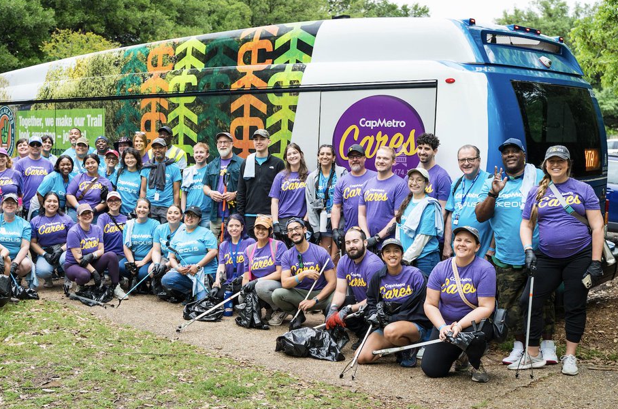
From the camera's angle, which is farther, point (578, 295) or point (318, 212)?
point (318, 212)

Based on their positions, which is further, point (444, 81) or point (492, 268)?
point (444, 81)

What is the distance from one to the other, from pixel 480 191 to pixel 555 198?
0.65m

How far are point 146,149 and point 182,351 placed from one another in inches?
167

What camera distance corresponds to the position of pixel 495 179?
628 centimetres

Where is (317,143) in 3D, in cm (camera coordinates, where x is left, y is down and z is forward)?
(-9, -68, 794)

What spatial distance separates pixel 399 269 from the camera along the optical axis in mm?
6370

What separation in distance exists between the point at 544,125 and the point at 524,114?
347 mm

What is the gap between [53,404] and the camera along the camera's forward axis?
5.11 meters

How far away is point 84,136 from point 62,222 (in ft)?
8.34

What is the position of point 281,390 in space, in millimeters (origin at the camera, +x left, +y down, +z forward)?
(213, 1432, 5516)

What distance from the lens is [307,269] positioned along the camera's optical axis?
24.4ft

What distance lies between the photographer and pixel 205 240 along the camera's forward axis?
866 centimetres

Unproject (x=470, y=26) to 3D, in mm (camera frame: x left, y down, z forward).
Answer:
(-1593, -1757, 7126)

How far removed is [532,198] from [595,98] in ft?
9.62

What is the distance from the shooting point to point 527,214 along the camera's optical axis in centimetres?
610

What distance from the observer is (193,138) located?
9.53 meters

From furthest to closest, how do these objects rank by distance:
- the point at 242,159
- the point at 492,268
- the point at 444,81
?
the point at 242,159 > the point at 444,81 > the point at 492,268

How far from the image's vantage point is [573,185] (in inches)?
238

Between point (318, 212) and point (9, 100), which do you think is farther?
point (9, 100)

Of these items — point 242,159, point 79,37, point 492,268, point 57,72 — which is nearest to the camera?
point 492,268

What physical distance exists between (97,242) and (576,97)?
591 centimetres

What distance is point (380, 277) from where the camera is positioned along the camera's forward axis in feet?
21.1
